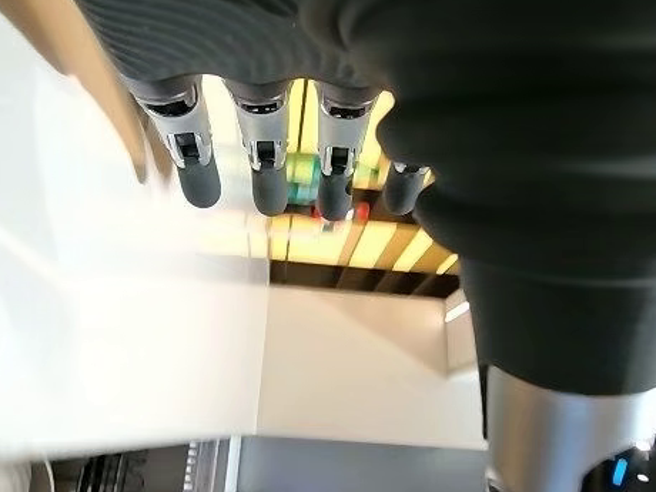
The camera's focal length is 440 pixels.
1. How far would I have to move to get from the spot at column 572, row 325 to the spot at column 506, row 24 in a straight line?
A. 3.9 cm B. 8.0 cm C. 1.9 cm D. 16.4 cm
A
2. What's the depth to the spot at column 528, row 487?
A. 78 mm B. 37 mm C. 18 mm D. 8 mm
A
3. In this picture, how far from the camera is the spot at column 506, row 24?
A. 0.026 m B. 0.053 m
B
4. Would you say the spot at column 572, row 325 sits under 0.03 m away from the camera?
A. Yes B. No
B
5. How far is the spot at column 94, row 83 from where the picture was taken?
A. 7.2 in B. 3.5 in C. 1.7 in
A
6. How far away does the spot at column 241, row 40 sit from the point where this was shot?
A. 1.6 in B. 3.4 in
B
